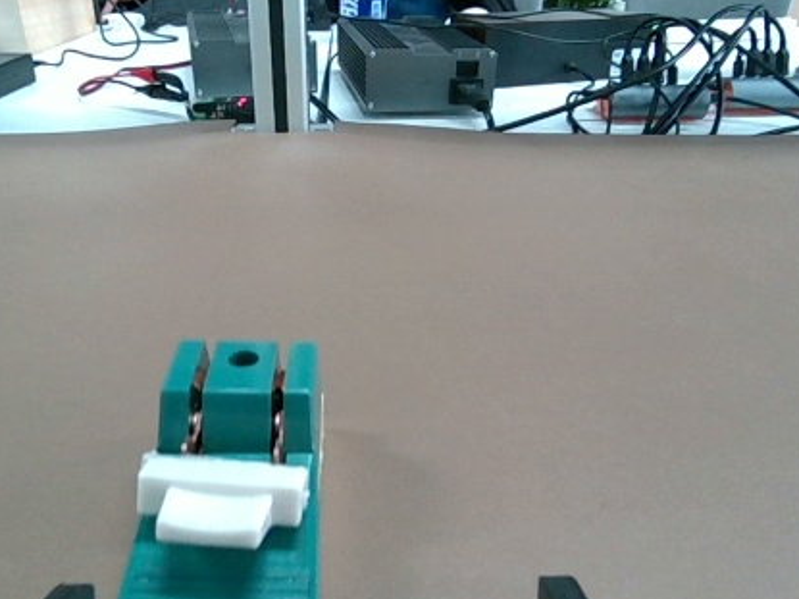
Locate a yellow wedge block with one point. Not in this picture.
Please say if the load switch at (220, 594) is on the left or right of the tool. left
